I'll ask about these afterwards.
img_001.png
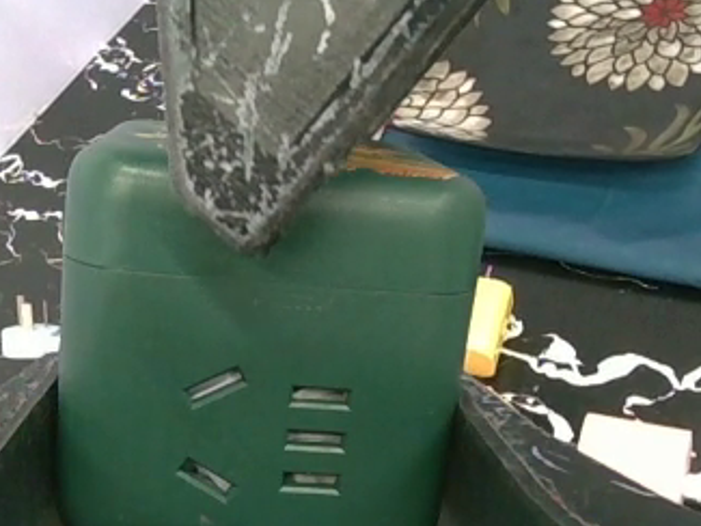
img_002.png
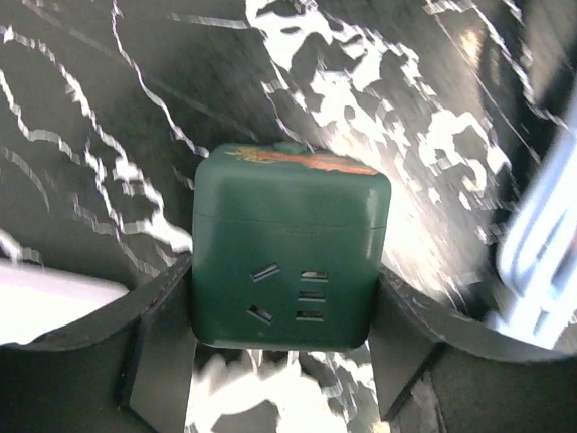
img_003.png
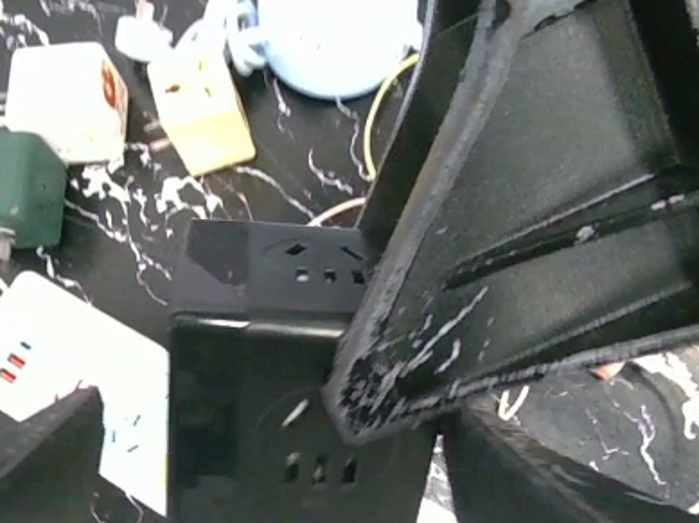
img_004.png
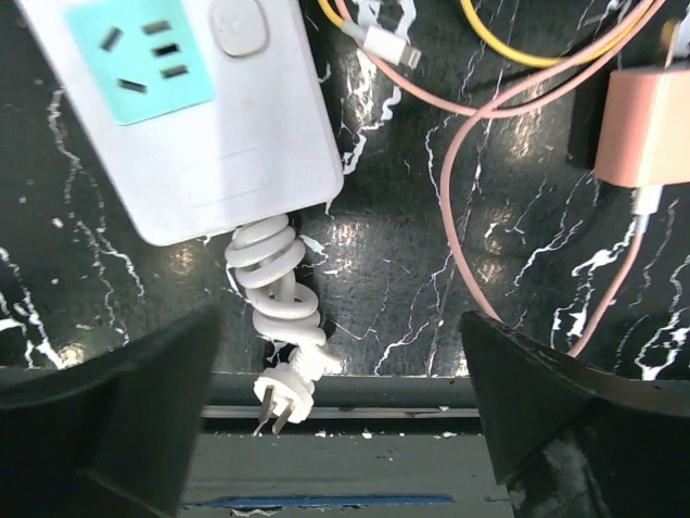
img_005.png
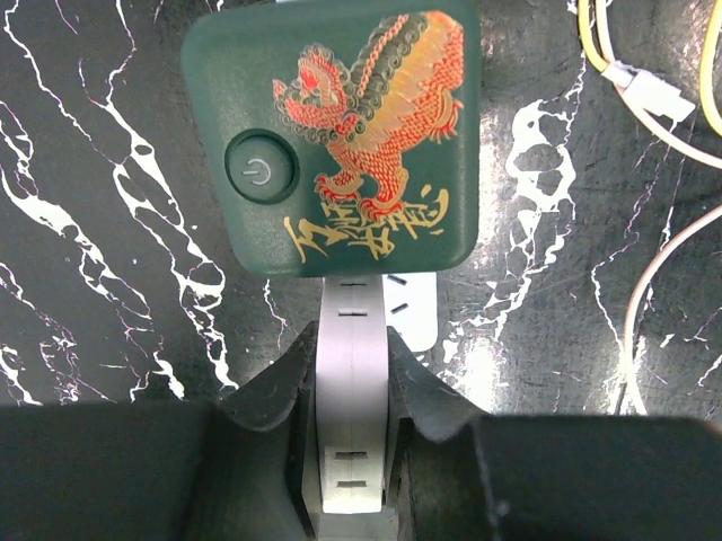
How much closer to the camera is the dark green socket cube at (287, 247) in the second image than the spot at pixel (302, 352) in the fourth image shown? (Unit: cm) 8.9 centimeters
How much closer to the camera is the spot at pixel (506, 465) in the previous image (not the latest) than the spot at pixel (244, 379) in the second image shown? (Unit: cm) 6.5 centimeters
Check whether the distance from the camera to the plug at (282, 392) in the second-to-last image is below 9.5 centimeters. No
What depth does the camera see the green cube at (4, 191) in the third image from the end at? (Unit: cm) 39.7 centimeters
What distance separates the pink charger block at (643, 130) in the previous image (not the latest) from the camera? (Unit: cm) 15.7 centimeters
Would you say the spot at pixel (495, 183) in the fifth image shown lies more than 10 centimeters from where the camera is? Yes
